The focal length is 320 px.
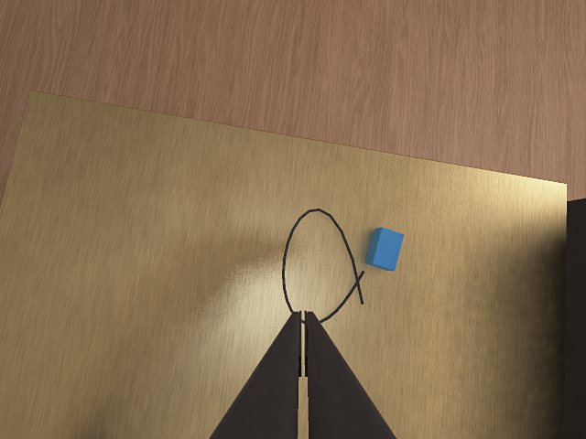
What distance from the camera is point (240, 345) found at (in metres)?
0.413

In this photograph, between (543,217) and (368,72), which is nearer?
(543,217)

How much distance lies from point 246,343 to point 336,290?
0.455 feet

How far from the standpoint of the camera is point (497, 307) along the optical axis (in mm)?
466

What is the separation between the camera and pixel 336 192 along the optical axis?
1.492ft

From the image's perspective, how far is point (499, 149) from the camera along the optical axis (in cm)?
153.5

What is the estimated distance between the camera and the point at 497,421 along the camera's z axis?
0.446 meters

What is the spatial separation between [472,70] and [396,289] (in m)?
1.579

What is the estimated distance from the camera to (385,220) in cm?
45.9

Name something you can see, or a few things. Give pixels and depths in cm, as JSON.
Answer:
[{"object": "block", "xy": [385, 249], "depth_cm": 42.6}]

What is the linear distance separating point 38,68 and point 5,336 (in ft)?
4.534

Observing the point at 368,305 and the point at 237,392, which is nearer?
the point at 237,392

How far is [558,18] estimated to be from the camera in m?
1.674

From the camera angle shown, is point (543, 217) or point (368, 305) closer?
point (368, 305)

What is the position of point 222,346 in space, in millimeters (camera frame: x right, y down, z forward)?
(-92, 164, 410)

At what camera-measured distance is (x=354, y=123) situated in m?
1.452

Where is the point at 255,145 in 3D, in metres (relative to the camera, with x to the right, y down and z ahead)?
(-0.052, -0.104, 0.447)

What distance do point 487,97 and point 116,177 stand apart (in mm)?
1739
